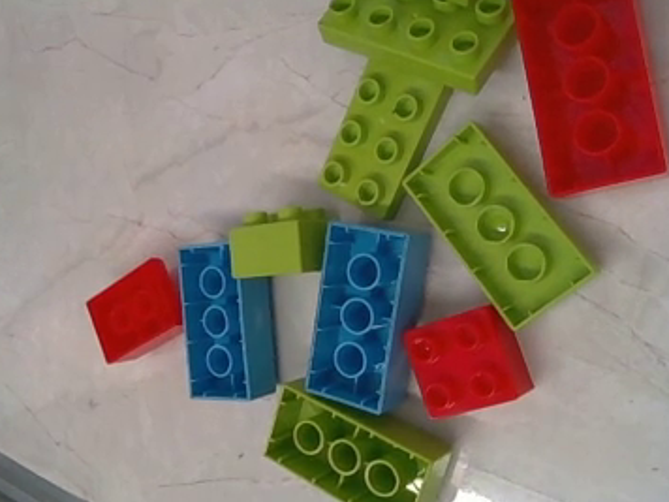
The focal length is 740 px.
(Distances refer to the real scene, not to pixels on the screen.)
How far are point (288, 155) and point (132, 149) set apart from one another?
3.50 inches

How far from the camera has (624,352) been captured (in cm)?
24.2

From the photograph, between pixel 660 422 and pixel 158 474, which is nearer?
pixel 660 422

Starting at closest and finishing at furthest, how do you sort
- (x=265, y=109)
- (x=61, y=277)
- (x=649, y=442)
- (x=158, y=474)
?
(x=649, y=442)
(x=265, y=109)
(x=158, y=474)
(x=61, y=277)

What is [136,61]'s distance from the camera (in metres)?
0.344

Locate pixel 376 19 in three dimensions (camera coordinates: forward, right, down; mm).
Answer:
(259, 14, -79)

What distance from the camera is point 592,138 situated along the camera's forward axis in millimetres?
226

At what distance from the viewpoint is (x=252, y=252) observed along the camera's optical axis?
10.79 inches

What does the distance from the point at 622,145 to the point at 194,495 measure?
23.1cm

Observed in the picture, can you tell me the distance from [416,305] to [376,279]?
1.9 cm

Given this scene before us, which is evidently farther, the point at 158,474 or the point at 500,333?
the point at 158,474

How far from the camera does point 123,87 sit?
1.143ft

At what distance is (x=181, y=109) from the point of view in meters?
0.330

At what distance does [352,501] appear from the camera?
0.267 metres

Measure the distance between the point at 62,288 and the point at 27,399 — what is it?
71mm

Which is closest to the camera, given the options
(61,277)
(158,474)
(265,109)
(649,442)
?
(649,442)

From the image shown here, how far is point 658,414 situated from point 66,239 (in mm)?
278

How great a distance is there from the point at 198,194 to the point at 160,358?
0.261 ft

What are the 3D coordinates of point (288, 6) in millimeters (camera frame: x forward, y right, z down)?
(301, -19, -98)

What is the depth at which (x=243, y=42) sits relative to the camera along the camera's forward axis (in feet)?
1.025

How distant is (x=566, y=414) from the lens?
0.251 meters

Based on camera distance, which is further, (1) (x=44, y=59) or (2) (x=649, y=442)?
(1) (x=44, y=59)

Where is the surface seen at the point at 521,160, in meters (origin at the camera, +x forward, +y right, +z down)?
(0.257, 0.062, -0.030)
